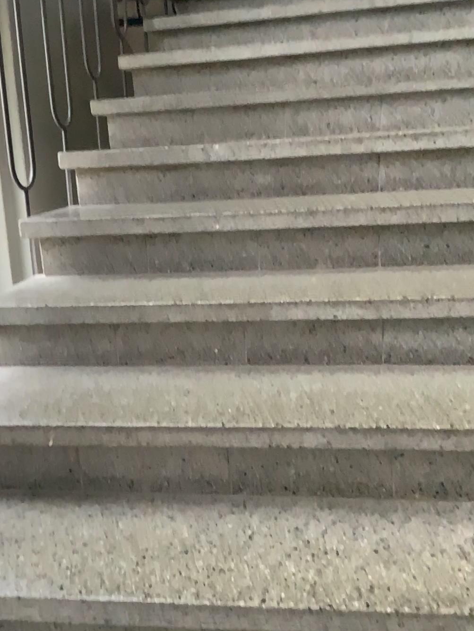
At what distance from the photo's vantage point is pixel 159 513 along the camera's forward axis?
1437 millimetres

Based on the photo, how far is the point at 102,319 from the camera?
5.65 ft

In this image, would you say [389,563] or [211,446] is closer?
[389,563]

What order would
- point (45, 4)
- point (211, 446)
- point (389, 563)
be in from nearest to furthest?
point (389, 563)
point (211, 446)
point (45, 4)

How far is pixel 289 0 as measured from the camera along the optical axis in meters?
3.08

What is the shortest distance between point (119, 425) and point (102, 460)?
0.10m

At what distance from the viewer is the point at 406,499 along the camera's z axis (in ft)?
4.68

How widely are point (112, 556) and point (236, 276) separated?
0.75 metres

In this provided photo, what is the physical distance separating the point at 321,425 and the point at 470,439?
10.3 inches

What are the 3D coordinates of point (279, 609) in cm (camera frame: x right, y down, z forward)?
(6, 44, 114)

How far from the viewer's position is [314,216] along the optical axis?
190 cm

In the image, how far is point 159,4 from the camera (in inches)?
133

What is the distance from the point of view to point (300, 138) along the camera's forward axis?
7.41ft

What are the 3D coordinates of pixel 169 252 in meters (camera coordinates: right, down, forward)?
(-0.18, -0.17, 2.02)

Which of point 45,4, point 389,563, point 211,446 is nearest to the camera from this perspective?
point 389,563

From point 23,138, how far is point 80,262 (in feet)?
1.29

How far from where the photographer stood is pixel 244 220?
192 cm

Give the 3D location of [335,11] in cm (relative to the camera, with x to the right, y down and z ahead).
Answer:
(38, -116, 287)

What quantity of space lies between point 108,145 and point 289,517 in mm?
1511

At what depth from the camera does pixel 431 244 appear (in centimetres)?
189

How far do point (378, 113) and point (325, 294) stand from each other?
0.94 m

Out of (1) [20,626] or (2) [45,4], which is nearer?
(1) [20,626]
